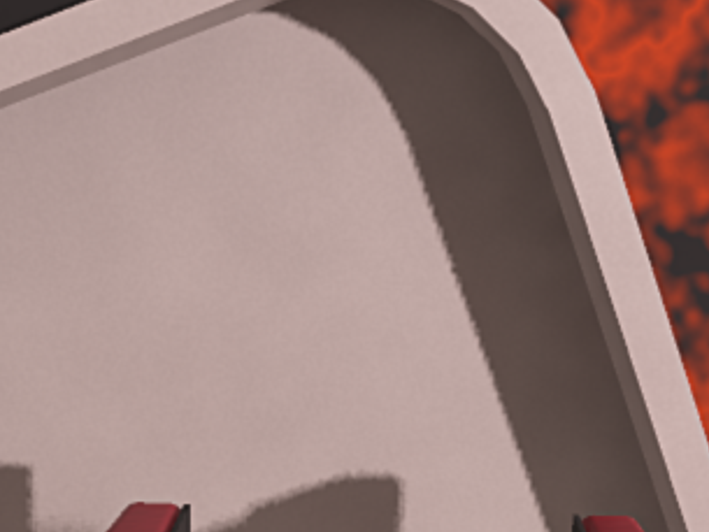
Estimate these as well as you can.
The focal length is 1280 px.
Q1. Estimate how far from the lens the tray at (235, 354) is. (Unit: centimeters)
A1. 21.0 centimeters

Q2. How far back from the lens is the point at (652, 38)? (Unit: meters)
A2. 0.203 meters

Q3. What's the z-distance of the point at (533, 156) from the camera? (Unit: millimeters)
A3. 203 millimeters

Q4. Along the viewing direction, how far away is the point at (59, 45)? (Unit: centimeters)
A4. 17.2 centimeters

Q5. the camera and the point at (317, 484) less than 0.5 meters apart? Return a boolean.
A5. true

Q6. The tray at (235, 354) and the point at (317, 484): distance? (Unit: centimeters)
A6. 2.6 centimeters

